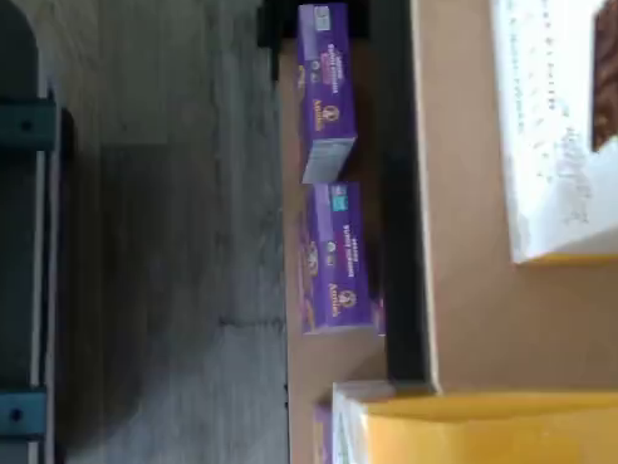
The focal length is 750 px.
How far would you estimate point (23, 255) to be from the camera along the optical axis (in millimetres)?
637

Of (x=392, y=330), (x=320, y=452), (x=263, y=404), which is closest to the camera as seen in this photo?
(x=392, y=330)

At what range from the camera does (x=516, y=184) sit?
0.851 feet

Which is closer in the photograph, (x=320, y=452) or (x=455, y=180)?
(x=455, y=180)

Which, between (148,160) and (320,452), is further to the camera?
(148,160)

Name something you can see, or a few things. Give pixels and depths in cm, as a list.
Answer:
- tan board (464, 308): 26.3 cm

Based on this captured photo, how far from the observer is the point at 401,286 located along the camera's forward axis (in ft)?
1.00

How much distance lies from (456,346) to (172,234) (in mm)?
754

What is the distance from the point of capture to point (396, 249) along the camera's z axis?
12.21 inches

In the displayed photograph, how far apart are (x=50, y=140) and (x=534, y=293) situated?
0.48 metres

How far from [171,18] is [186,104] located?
0.12 meters

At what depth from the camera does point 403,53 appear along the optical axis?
0.30 metres

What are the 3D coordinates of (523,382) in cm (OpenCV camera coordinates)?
(7.3, 5.2, 26.1)

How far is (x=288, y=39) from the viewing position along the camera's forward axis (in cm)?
96.6

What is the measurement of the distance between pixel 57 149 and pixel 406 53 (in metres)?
0.50

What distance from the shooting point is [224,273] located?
3.199 ft

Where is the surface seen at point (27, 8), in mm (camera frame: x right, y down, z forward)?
(-375, -296, 1013)

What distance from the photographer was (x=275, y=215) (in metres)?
1.00
